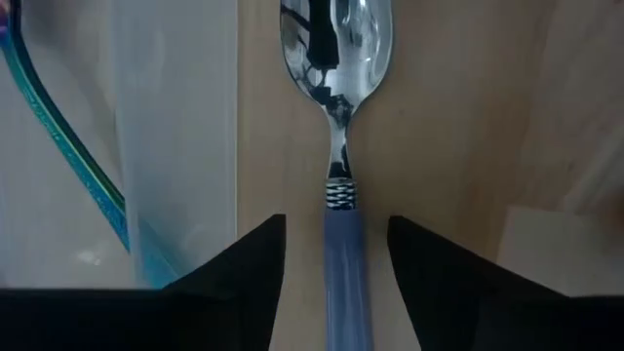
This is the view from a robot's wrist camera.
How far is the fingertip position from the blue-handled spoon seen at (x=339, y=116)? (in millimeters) approx 40 mm
